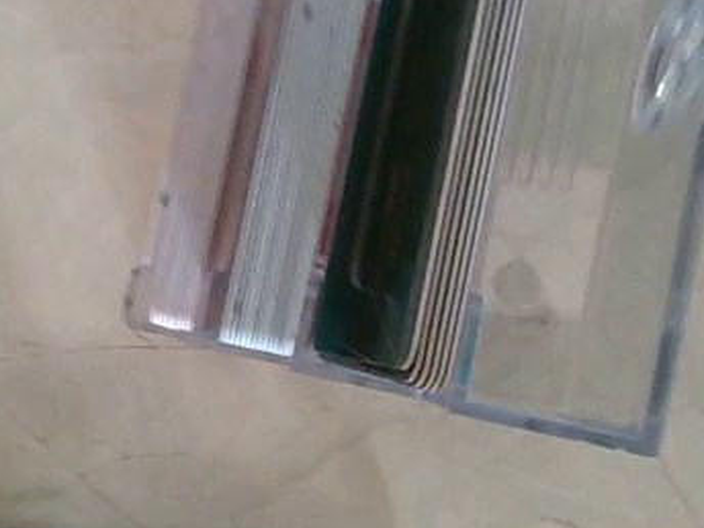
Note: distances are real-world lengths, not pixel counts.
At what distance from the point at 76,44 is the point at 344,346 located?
5.54 inches

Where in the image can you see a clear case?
[647, 242]

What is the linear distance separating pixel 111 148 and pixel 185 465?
0.282ft

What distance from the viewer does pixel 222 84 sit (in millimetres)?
150

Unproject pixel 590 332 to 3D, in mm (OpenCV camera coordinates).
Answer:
(46, 14, 161)

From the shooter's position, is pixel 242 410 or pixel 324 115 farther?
pixel 242 410

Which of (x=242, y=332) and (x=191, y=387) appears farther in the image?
(x=191, y=387)

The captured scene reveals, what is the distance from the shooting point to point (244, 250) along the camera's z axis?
0.401 ft

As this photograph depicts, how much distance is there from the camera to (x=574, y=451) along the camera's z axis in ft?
0.605

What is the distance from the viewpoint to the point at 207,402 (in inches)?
7.81

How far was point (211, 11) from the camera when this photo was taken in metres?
0.153

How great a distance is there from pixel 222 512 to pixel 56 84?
123 mm

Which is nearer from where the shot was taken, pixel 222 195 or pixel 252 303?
pixel 252 303

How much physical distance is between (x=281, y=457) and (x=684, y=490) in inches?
3.57

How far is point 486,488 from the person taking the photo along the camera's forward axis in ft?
0.610

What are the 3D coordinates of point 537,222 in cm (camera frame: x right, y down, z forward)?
(3.8, -0.9, 17.5)

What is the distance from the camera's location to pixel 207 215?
0.147 meters

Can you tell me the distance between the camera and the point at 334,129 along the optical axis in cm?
12.5
